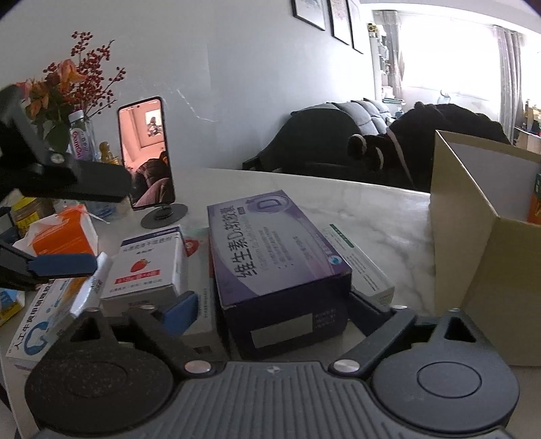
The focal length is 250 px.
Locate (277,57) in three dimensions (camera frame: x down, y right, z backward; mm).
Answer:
(-882, 20, -1041)

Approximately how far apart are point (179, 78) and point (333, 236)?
2.383 ft

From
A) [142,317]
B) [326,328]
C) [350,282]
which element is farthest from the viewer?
[326,328]

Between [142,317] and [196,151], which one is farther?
[196,151]

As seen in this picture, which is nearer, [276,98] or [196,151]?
[196,151]

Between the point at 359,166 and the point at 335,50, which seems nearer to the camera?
the point at 359,166

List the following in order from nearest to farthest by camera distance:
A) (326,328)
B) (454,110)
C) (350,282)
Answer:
(350,282) → (326,328) → (454,110)

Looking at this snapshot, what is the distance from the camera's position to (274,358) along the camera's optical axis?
161 millimetres

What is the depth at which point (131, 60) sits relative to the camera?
48.9 centimetres

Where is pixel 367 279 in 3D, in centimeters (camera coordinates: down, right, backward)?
(3.7, 7.5, -19.3)

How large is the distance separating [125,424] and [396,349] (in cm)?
7.7

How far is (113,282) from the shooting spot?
148 millimetres

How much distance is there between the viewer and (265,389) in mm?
49

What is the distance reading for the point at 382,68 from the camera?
2.910 metres

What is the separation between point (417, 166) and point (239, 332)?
2.669 feet

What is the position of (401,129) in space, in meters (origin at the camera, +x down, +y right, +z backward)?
(-0.359, 0.438, -0.735)

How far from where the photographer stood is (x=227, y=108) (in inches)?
34.18

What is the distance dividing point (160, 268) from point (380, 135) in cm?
83.6

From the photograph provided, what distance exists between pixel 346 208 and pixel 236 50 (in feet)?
2.862

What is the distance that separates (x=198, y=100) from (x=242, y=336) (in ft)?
2.698

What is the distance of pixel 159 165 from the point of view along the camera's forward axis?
12.71 inches

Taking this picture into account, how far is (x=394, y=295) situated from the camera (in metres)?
0.200

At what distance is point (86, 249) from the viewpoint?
27.4 cm
